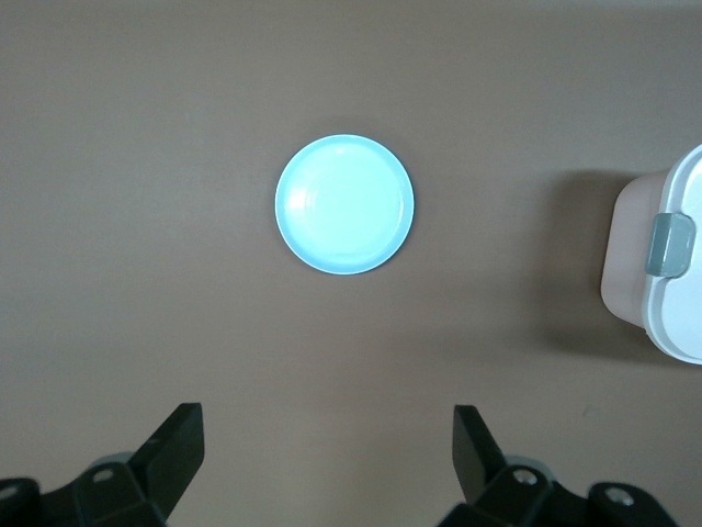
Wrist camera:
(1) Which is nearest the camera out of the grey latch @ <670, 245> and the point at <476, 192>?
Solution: the grey latch @ <670, 245>
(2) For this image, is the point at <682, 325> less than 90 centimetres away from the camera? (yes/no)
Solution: yes
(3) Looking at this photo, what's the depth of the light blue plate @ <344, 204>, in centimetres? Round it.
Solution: 58 centimetres
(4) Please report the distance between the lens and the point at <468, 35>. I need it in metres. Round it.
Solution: 0.57 metres
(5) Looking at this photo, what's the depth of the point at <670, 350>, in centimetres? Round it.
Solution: 45 centimetres
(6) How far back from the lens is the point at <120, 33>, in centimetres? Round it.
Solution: 57 centimetres
